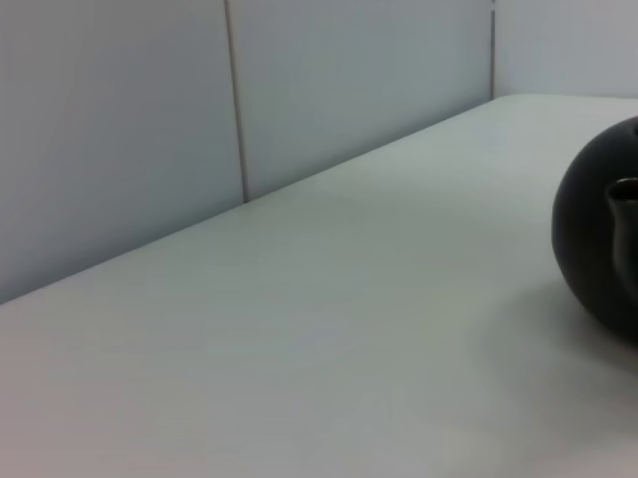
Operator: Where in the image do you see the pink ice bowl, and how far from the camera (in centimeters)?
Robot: I can't see the pink ice bowl here.
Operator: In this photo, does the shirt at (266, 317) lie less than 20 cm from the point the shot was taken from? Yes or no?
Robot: I can't see the shirt here.
Operator: From where this photo was taken, how far away is the pale panelled wall at (134, 86)? Round it.
Robot: Estimated at 47 cm.
